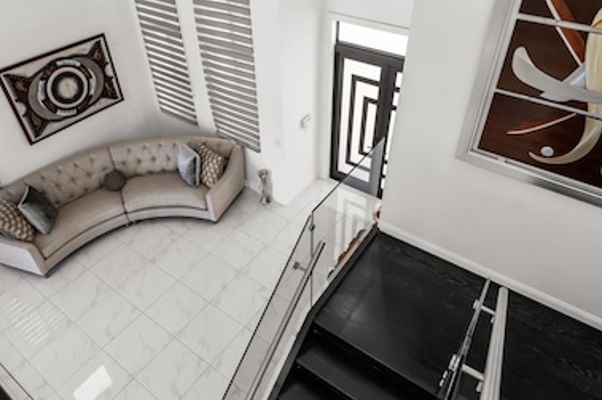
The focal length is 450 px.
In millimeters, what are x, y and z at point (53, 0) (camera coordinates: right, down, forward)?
(-3210, -2589, 5669)

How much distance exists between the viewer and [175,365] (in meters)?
5.23

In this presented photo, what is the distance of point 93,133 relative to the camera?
686 cm

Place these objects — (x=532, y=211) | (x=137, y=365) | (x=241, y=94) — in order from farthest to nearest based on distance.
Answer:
(x=241, y=94) > (x=137, y=365) > (x=532, y=211)

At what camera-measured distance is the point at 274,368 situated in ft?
13.1

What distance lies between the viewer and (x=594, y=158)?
2946mm

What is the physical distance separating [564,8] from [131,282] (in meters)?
5.64

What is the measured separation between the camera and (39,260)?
5.86m

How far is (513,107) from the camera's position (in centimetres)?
305

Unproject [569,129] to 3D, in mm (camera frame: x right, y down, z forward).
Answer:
(1769, -468, 2925)

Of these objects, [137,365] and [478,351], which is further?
[137,365]

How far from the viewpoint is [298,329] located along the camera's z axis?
4098 millimetres

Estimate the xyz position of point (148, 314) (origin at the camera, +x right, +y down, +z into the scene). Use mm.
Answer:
(-1902, 1418, 5719)

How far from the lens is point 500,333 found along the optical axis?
10.1ft

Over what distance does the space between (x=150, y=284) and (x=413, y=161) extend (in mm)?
3982

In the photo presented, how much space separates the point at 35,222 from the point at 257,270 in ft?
9.74

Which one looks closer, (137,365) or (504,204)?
(504,204)

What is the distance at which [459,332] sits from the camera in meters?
3.84

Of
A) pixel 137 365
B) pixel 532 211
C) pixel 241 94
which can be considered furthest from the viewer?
pixel 241 94

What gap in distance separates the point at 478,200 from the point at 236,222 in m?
4.06

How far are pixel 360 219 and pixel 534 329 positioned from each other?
1791 millimetres

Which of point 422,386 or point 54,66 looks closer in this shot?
point 422,386

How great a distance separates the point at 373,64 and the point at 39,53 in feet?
14.6
